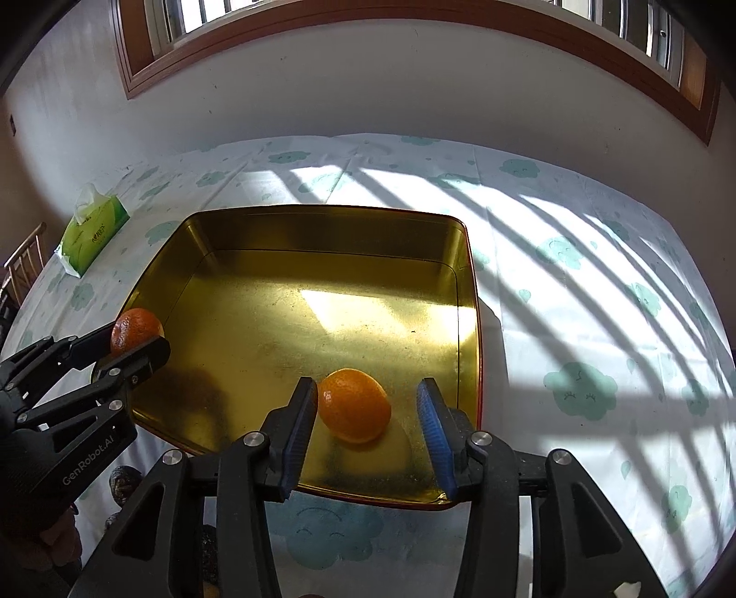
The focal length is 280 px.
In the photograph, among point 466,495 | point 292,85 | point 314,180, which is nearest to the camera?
point 466,495

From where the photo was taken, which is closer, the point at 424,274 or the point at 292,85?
the point at 424,274

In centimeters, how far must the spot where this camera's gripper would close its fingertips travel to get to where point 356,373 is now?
1.8

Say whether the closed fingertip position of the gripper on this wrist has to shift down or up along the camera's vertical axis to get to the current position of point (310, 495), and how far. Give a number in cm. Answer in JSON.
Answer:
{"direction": "down", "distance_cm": 6.5}

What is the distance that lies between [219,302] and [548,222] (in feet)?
1.123

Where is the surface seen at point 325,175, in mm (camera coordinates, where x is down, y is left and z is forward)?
(-171, 50, 323)

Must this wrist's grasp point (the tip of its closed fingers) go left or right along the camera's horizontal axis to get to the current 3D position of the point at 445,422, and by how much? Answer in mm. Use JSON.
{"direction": "right", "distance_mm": 24}

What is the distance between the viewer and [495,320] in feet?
0.628

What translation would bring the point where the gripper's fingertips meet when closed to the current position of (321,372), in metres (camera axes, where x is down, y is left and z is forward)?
(0.002, 0.029, 0.046)

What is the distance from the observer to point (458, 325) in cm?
19.0

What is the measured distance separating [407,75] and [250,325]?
0.510m

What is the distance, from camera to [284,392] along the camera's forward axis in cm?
16.8

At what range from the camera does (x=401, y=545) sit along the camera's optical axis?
0.112 metres

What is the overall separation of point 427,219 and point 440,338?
8.3 cm

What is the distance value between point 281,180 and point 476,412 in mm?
339

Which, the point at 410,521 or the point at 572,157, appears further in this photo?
the point at 572,157

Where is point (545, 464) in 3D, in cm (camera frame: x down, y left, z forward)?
(4.6, -5.4, 6.3)

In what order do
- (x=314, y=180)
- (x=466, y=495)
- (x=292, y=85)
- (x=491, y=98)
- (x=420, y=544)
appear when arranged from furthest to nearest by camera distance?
1. (x=292, y=85)
2. (x=491, y=98)
3. (x=314, y=180)
4. (x=420, y=544)
5. (x=466, y=495)

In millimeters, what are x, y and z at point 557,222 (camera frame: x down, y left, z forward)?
(-103, -221, 261)

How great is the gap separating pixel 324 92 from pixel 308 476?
2.026 ft

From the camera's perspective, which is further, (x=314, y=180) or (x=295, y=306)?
(x=314, y=180)

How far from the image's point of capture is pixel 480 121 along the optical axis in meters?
0.419

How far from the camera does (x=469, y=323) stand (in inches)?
6.17

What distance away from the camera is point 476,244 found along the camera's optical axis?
0.239 meters

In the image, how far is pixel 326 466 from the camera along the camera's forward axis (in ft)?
0.463

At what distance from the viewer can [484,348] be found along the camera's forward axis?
7.05 inches

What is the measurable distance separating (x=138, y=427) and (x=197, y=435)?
6.1 centimetres
